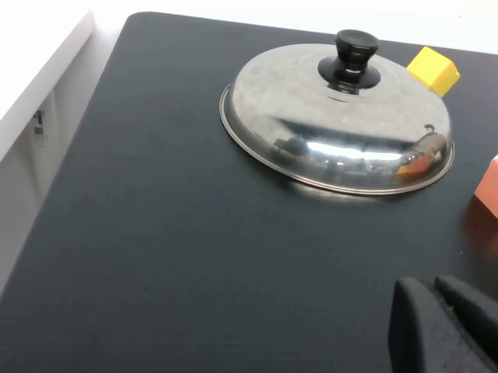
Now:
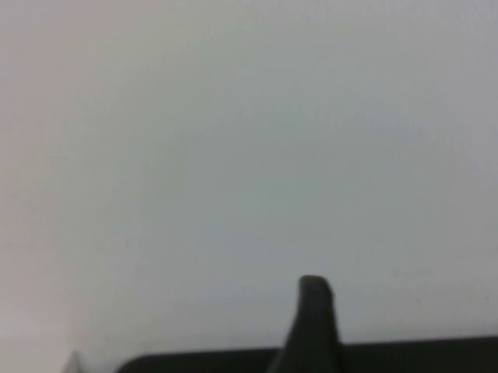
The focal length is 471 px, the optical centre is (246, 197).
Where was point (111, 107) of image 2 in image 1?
out of view
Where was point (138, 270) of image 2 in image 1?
out of view
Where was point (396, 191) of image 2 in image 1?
out of view
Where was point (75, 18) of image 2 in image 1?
out of view
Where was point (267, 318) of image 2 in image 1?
out of view
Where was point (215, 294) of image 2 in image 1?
out of view
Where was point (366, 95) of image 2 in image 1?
out of view
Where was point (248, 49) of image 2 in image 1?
out of view
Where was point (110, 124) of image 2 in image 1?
out of view
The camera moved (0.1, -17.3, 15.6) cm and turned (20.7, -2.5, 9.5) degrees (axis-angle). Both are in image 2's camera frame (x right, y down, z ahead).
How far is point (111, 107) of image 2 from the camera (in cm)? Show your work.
In image 1: out of view, so can't triangulate
Estimated depth ≈ 39.3 cm
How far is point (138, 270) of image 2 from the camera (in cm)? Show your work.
In image 1: out of view, so can't triangulate
Estimated depth ≈ 44.5 cm
